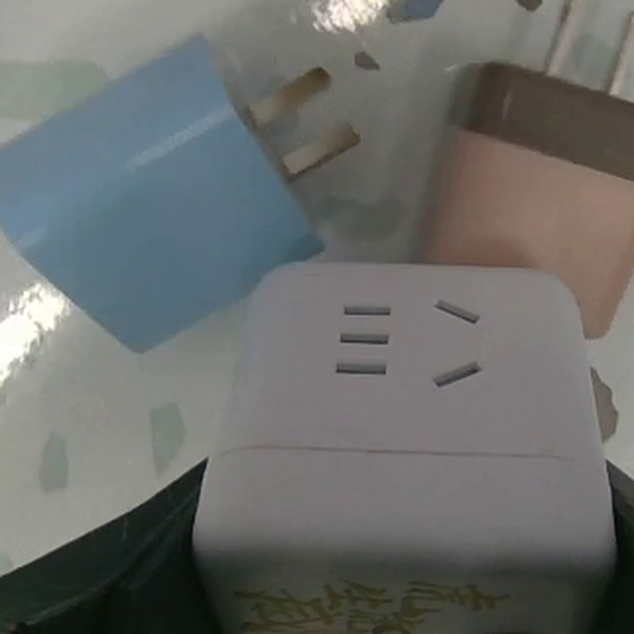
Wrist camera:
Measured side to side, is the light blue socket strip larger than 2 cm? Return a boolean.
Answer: true
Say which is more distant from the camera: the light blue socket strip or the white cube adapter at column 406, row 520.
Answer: the light blue socket strip
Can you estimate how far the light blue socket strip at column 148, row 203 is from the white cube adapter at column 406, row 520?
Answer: about 7.0 cm
